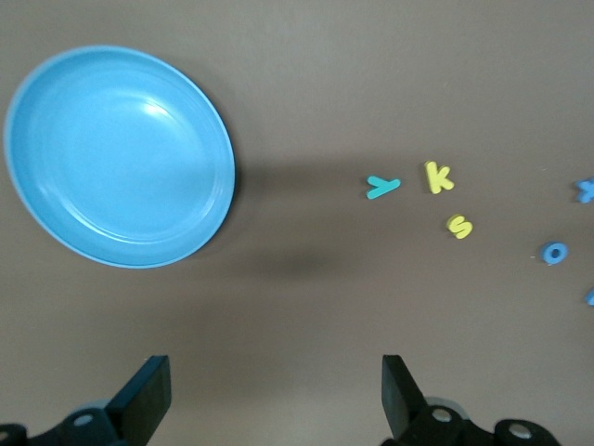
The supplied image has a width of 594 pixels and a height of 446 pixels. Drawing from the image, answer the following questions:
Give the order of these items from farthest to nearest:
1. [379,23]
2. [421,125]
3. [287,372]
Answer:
[287,372], [421,125], [379,23]

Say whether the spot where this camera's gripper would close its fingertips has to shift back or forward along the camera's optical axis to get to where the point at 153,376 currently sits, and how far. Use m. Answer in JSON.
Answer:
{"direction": "back", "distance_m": 0.031}

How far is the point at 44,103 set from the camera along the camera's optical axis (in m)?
0.310

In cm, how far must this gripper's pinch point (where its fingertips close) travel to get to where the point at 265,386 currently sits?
30.3

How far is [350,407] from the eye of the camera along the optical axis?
0.454 m

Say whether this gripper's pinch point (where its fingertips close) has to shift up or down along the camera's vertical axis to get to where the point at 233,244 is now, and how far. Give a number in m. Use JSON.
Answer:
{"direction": "up", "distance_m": 0.044}

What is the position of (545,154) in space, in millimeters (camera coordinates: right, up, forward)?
(250, 74, 363)

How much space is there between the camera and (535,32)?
0.326 m

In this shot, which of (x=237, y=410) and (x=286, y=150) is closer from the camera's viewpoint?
(x=286, y=150)

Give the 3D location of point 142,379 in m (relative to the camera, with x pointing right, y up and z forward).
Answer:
(-0.056, -0.055, 0.128)

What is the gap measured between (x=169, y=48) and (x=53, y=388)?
1.329 ft

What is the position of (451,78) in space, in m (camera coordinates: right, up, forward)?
(0.142, 0.139, 0.335)

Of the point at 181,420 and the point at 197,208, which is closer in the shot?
the point at 197,208

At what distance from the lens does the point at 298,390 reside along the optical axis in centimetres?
44.1

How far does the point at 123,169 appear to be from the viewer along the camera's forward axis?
13.31 inches

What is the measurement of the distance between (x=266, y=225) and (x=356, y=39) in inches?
7.61

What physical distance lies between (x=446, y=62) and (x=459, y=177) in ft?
0.362

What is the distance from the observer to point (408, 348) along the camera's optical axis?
1.411 feet

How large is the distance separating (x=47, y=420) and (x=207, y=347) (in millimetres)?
224

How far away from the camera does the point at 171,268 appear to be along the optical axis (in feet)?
1.251

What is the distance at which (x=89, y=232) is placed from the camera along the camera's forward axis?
0.350m

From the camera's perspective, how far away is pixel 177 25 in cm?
30.9

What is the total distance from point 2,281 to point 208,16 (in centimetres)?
34.1

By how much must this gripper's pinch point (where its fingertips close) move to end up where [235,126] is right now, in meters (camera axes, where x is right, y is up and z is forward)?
(-0.050, 0.156, 0.174)

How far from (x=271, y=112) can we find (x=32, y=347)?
37.3cm

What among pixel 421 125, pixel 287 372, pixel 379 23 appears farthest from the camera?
pixel 287 372
